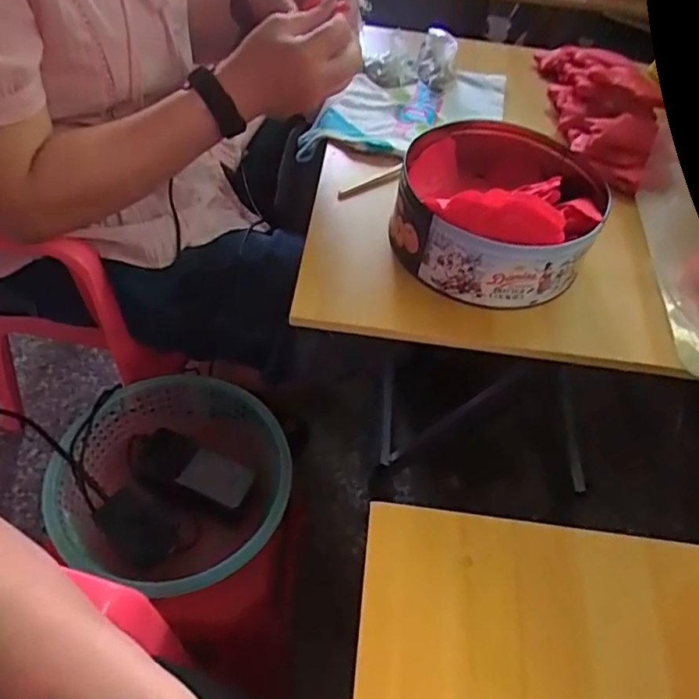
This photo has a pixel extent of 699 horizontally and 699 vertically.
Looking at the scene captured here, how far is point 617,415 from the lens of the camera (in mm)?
1096

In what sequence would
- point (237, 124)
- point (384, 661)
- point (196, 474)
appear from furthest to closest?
point (196, 474), point (237, 124), point (384, 661)

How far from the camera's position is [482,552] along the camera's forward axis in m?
0.448

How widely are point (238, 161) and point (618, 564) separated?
665mm

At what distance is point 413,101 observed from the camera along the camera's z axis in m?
0.776

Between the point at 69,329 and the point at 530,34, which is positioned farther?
the point at 530,34

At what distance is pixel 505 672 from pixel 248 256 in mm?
493

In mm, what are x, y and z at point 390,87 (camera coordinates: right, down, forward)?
(53, -338, 782)

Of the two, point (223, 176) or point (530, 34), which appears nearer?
point (223, 176)

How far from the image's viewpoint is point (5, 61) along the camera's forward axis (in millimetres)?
495

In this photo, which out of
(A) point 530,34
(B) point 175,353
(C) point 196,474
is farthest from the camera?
(A) point 530,34

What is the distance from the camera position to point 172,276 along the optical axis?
26.68 inches

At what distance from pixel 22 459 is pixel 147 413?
463mm

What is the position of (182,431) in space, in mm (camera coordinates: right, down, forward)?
(-192, 94, 695)

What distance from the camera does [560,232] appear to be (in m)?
0.495

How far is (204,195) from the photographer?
714mm

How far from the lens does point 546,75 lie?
2.863 ft

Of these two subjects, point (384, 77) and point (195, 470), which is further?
point (384, 77)

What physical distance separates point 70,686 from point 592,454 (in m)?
1.010

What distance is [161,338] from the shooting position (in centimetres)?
74.1

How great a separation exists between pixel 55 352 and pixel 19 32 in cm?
70.3

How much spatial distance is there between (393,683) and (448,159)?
484 mm

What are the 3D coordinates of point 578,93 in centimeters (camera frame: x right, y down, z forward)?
(29.0, -32.5, 76.9)
